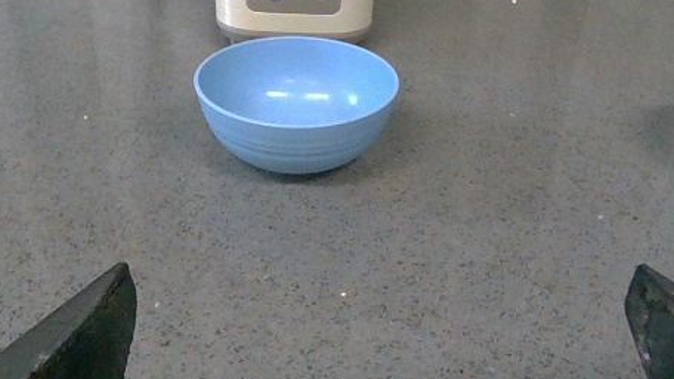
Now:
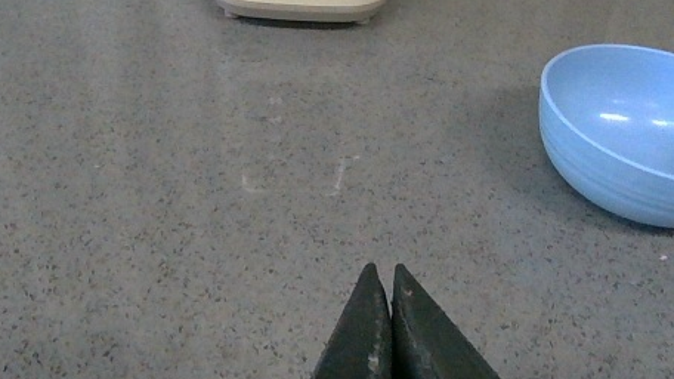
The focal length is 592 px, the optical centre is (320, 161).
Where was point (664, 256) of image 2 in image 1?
[601, 216]
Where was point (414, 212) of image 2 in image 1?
[390, 185]
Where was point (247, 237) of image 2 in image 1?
[251, 203]
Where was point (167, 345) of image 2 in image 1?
[187, 274]
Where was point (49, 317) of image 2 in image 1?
[91, 256]
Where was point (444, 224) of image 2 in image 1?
[414, 193]
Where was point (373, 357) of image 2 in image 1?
on the gripper
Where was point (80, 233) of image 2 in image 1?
[113, 201]
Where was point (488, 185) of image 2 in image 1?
[453, 166]
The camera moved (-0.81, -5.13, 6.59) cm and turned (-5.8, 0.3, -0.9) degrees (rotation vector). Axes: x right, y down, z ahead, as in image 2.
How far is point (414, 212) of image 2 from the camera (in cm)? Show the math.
Same point in image 1: (390, 185)
Lens distortion: small
Without the rotation = (390, 185) rotated by (5.8, -0.3, 0.9) degrees = (387, 126)
Disparity in y = 126 - 212 = -86 px
Pixels from centre = 126 - 161 = -35 px
Depth = (focal length · move down - pixels from centre · move ahead) / disparity = (592 · (-5.13) - (-35) · 6.59) / (-86) = (-3036.96 - (-230.65)) / (-86) = -2806.31 / (-86) = 32.6 cm
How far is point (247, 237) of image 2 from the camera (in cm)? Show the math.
Same point in image 1: (251, 203)
Lens distortion: small
Without the rotation = (251, 203) rotated by (5.8, -0.3, 0.9) degrees = (248, 142)
Disparity in y = 142 - 237 = -95 px
Pixels from centre = 142 - 161 = -19 px
Depth = (focal length · move down - pixels from centre · move ahead) / disparity = (592 · (-5.13) - (-19) · 6.59) / (-95) = (-3036.96 - (-125.21)) / (-95) = -2911.75 / (-95) = 30.6 cm
